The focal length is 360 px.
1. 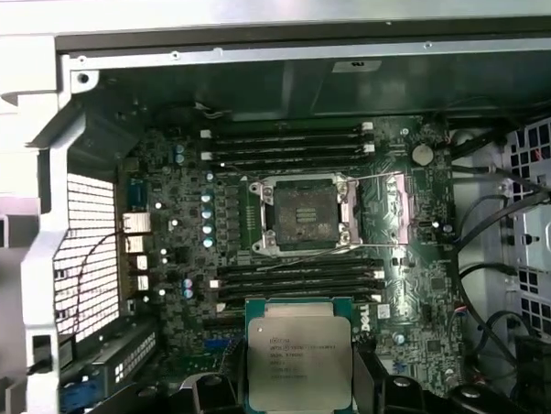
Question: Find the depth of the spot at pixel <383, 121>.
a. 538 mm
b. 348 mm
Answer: b

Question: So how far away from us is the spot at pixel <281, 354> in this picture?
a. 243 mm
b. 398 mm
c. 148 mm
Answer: c

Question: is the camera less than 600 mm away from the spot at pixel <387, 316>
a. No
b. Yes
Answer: b

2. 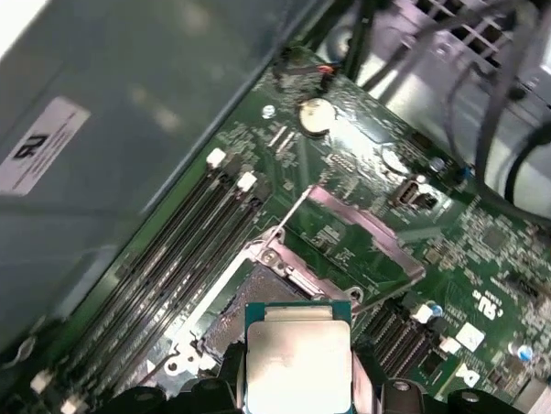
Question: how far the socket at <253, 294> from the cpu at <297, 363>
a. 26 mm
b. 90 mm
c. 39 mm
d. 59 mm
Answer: d

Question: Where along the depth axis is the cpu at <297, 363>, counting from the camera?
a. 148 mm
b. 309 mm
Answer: a

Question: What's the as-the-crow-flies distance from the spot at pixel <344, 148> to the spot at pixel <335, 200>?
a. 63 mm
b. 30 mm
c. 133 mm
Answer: b

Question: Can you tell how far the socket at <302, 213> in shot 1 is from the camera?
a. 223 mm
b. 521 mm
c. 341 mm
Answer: c

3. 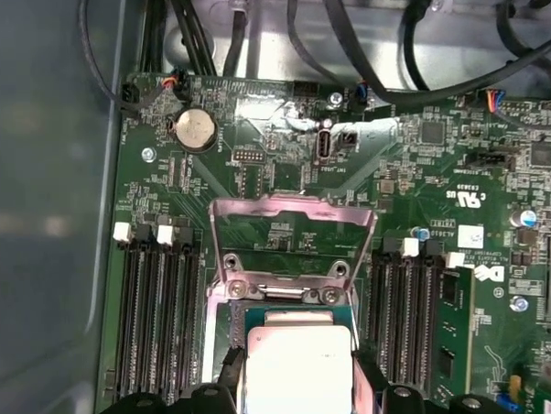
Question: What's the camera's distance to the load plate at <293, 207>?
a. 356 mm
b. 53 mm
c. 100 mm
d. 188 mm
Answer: d

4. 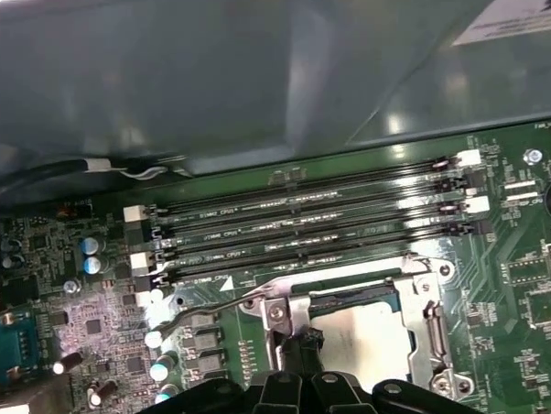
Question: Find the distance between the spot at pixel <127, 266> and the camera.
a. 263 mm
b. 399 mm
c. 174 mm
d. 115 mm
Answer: c

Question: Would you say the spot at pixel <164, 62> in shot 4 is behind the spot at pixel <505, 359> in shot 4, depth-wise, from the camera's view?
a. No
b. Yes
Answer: a

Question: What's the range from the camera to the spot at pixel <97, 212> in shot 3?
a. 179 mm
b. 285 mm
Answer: a

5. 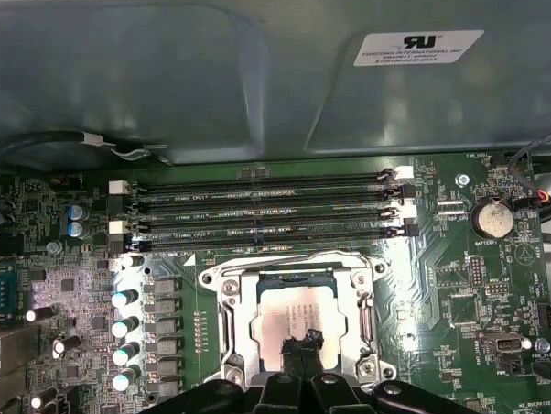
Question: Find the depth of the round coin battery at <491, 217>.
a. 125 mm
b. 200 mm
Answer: b

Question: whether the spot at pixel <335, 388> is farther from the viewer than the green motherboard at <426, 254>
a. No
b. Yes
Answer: a

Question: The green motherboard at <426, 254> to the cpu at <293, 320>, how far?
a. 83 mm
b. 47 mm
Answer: a

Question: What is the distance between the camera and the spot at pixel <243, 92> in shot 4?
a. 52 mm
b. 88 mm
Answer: b

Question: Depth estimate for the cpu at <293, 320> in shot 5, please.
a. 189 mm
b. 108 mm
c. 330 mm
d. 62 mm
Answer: a

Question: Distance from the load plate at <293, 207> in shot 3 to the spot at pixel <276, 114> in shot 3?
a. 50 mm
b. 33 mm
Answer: a

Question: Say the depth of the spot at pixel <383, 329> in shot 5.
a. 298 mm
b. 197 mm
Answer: b

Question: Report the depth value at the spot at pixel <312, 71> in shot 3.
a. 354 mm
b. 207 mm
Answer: b

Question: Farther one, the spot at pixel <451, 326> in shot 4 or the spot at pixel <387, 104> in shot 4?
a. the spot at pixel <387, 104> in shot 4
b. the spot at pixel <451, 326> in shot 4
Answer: b

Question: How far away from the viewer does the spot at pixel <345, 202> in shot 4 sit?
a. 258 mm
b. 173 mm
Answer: b

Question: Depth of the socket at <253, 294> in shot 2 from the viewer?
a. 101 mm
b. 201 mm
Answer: b

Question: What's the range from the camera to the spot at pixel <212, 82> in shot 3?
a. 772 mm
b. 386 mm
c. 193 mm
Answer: c

